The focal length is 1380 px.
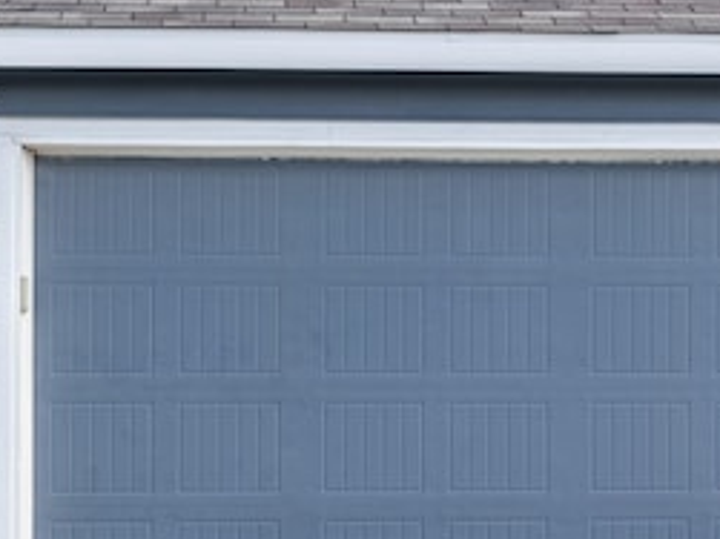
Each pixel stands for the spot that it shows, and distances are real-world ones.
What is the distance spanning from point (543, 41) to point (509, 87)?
1.08 ft

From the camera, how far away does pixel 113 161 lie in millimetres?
6304

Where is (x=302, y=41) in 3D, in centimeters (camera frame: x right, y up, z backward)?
(-24, 98, -595)

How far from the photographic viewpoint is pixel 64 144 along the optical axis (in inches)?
244

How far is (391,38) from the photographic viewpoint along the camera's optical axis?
5.93 metres

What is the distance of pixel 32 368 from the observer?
6.25 m

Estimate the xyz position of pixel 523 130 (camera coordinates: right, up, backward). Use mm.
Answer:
(741, 630, -6188)

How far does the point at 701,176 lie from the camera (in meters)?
6.32

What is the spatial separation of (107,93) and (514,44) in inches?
71.6

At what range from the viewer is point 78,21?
6.06m

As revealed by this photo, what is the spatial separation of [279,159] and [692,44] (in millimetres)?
1913

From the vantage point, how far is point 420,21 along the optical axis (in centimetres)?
606

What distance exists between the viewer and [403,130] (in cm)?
618

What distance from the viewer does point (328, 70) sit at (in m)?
5.99

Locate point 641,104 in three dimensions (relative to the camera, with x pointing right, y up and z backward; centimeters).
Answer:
(128, 75, -620)
